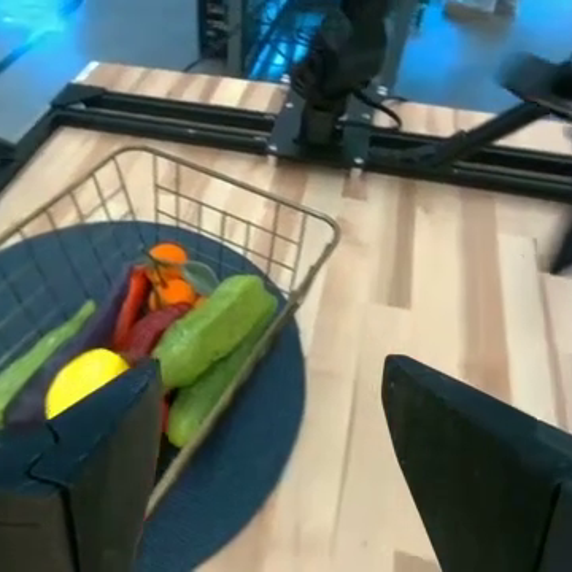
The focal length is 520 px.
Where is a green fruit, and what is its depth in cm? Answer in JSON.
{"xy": [210, 331], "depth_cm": 40.1}
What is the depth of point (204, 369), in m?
0.41
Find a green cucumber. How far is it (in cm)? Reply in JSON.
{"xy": [196, 399], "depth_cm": 39.9}
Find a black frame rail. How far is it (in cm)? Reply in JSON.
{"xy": [458, 159], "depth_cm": 63.4}
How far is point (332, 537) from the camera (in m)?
0.37
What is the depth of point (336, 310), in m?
0.51
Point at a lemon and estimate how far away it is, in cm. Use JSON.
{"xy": [97, 366], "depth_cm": 37.4}
